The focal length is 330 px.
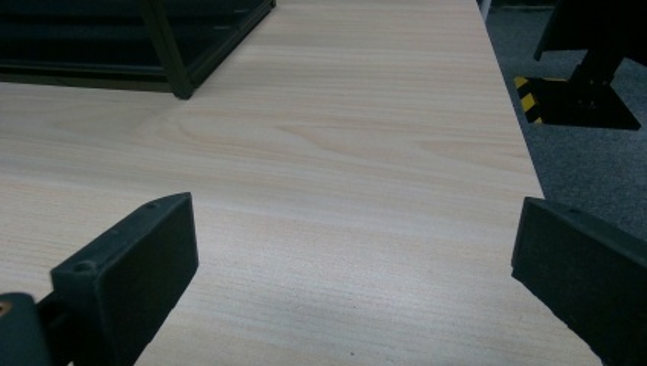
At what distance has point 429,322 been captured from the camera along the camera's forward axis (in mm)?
195

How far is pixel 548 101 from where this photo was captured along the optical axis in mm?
1627

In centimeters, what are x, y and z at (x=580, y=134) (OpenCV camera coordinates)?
(114.4, -21.2, 146.1)

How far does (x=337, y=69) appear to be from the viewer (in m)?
0.44

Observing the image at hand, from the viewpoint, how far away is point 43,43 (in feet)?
1.65

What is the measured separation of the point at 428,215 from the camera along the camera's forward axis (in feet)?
0.83

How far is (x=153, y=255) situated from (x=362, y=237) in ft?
0.61

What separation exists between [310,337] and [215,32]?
479 millimetres

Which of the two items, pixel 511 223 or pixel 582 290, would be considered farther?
pixel 511 223

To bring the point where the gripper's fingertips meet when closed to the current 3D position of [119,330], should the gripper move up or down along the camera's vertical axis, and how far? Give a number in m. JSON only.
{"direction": "down", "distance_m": 0.021}

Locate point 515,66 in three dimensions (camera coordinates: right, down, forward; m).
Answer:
(1.166, -0.708, 2.001)

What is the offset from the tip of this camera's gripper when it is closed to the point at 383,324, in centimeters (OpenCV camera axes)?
(2.7, 7.7, 8.3)

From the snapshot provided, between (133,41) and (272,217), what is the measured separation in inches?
15.97

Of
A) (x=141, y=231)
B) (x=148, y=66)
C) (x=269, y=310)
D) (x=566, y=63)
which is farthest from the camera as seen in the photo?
(x=566, y=63)

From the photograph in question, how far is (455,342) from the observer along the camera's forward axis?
0.19 meters

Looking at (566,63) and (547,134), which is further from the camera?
(566,63)

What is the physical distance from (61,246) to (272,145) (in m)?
0.19

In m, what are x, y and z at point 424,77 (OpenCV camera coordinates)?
(0.127, -0.132, 0.412)

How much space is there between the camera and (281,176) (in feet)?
0.97

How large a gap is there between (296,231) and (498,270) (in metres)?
0.14

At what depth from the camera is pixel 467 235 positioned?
23.9 centimetres

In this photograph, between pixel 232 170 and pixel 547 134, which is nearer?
pixel 232 170

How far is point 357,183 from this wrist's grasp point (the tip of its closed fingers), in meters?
0.17

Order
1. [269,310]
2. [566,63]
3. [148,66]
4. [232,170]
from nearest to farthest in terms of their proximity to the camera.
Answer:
[269,310] → [232,170] → [148,66] → [566,63]

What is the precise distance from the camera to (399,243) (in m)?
0.24

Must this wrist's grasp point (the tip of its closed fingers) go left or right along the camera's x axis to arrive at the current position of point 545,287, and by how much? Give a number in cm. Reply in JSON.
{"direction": "right", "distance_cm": 4.8}

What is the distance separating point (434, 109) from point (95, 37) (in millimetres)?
517
